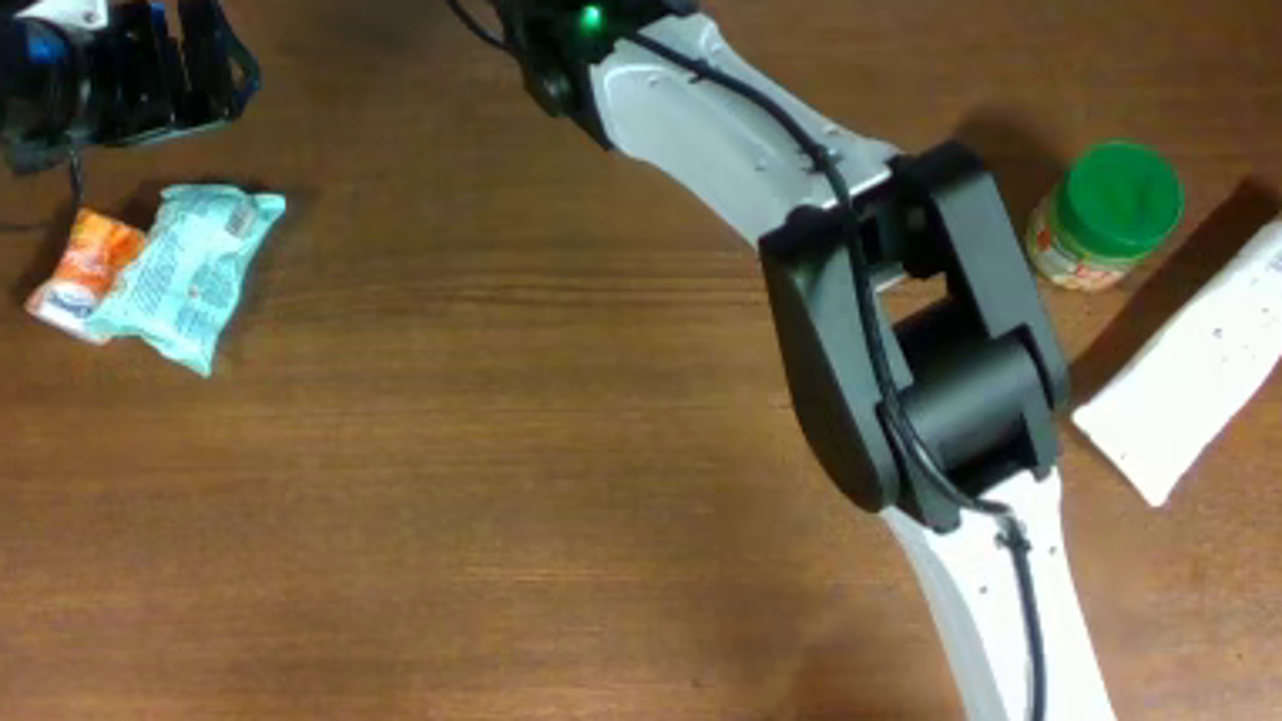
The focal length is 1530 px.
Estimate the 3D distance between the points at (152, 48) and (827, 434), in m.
0.37
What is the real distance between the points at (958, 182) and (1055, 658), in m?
0.21
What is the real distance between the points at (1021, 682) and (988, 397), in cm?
13.5
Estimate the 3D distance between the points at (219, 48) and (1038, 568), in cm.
45.0
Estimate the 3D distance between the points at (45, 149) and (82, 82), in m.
0.07
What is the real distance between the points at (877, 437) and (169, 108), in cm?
37.8
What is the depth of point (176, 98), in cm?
75.6
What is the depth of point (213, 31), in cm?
76.6
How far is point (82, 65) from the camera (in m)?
0.73
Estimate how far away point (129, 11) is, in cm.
75.8
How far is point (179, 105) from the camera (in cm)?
75.8
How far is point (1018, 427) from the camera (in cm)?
60.0
